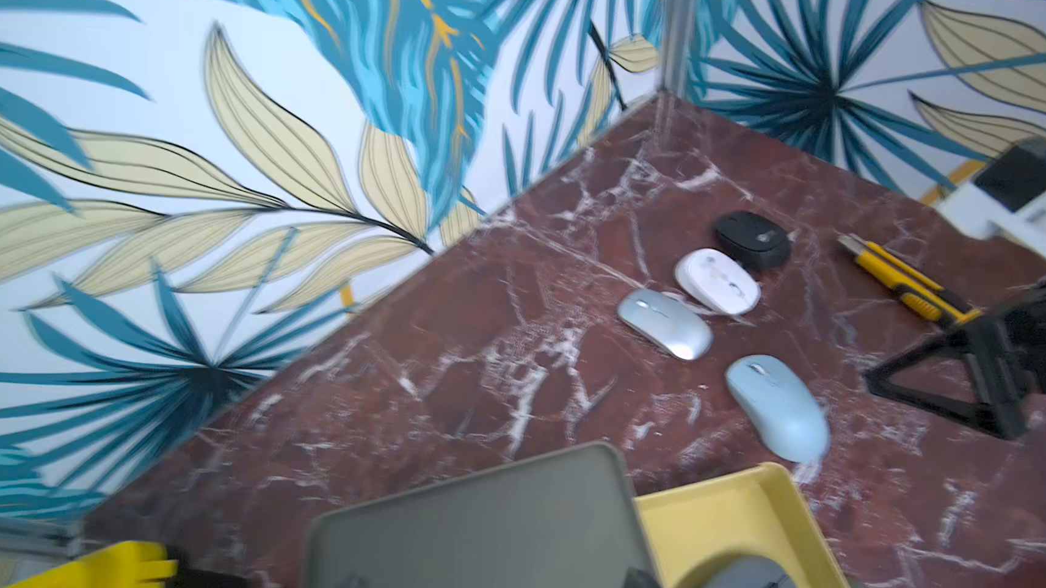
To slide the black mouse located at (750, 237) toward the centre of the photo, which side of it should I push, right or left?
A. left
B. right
B
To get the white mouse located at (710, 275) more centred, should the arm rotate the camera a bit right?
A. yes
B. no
A
